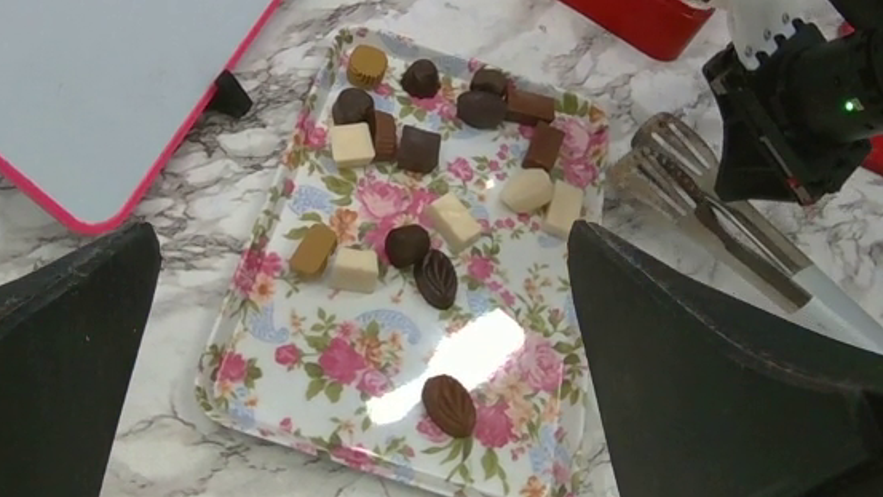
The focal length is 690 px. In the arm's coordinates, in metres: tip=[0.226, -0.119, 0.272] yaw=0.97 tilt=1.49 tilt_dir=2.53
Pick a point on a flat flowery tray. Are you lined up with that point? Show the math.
Flat flowery tray: at (342, 352)
Spot straight below the gripper: (286, 470)
Error right in the image ≈ 0.026 m
Error up in the image ≈ 0.063 m
Image right, in the arm's axes = (cos(yaw), sin(yaw)) = (cos(0.97), sin(0.97)) = (0.565, 0.825)
Image up, in the arm's axes = (-sin(yaw), cos(yaw)) = (-0.825, 0.565)
Move = error right · image right + error up · image up = 0.026 · (0.565, 0.825) + 0.063 · (-0.825, 0.565) = (-0.037, 0.057) m
New position = tip + move = (0.226, -0.119) + (-0.037, 0.057) = (0.189, -0.062) m
Distance to move = √((-0.037)² + 0.057²) = 0.068 m
Lined up (within 0.02 m)? 0.068 ≥ 0.02, so no
